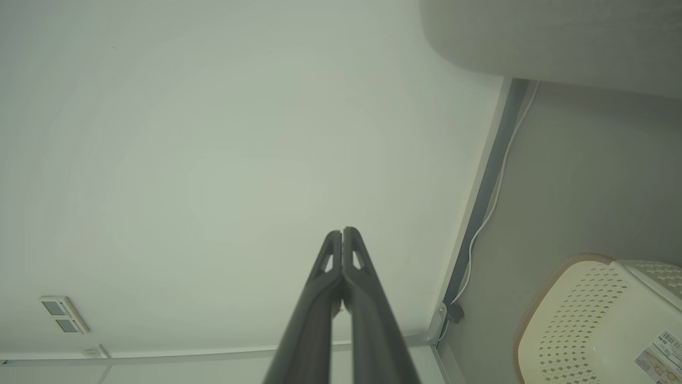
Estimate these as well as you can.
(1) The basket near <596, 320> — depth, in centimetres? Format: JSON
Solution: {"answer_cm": 43.2}
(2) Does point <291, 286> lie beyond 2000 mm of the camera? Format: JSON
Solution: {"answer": false}
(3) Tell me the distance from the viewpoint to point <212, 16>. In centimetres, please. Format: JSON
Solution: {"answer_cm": 49.3}
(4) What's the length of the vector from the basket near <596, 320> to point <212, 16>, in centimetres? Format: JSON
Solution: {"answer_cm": 89.9}
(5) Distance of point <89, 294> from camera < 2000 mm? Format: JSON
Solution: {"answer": true}
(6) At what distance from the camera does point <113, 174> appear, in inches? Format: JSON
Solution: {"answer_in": 24.2}
